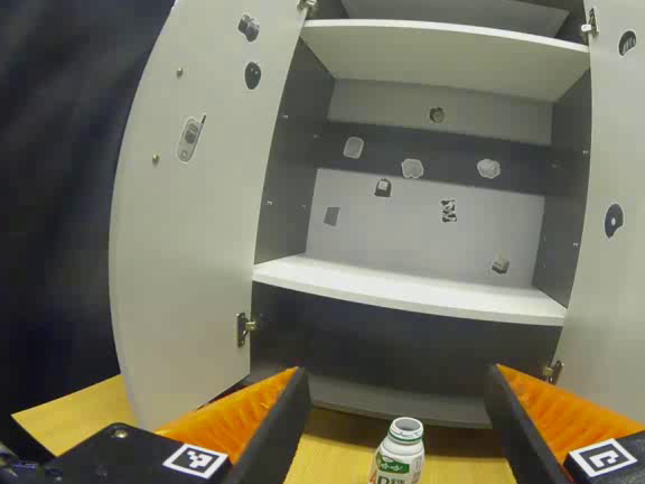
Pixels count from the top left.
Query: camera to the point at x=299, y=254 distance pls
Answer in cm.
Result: 74.7 cm
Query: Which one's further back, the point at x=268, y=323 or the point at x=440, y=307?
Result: The point at x=268, y=323
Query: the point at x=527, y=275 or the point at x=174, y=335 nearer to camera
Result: The point at x=174, y=335
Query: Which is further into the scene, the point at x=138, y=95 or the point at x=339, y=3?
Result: The point at x=339, y=3
